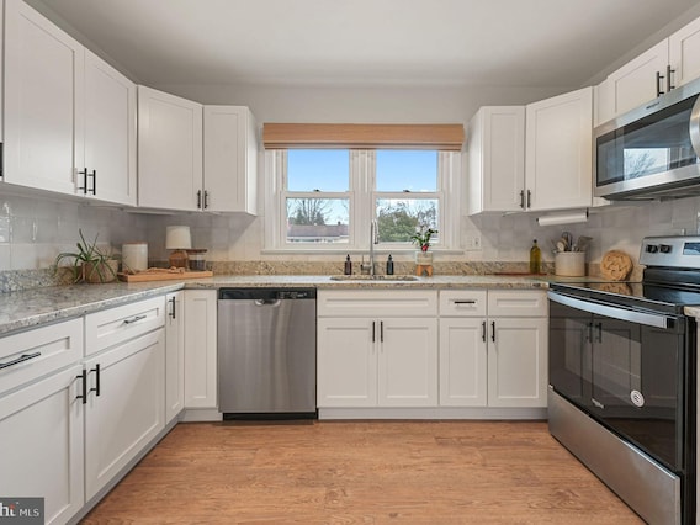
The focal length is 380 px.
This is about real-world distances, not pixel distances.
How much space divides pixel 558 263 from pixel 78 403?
3031 millimetres

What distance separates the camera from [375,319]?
8.11 feet

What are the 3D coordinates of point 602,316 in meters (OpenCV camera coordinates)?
(1.22, 0.26, 1.82)

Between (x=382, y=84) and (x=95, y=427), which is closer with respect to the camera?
(x=95, y=427)

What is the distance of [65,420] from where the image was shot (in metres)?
1.43

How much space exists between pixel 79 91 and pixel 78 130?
194mm

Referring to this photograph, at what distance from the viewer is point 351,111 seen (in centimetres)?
308

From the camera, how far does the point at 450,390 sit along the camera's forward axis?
2476mm

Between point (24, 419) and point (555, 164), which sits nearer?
point (24, 419)

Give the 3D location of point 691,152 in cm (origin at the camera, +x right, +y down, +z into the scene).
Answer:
(146, -47, 161)

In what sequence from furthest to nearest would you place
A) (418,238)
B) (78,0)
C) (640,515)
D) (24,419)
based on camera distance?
1. (418,238)
2. (78,0)
3. (640,515)
4. (24,419)

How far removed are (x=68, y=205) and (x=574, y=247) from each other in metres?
3.48

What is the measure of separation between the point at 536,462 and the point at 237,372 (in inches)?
70.9

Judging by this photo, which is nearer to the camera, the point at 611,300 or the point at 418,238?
the point at 611,300

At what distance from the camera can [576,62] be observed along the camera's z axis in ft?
8.91

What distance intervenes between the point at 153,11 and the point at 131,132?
2.32 ft

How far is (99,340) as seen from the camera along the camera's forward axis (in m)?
1.61

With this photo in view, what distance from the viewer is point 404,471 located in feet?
6.34

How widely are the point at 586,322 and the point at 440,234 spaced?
1.42 meters

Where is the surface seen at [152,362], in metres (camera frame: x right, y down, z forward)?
(-1.07, 0.54, 2.07)

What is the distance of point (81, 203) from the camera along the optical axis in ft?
7.87

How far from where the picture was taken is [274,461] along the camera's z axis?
6.64 ft

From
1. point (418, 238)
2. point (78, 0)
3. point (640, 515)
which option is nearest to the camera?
point (640, 515)
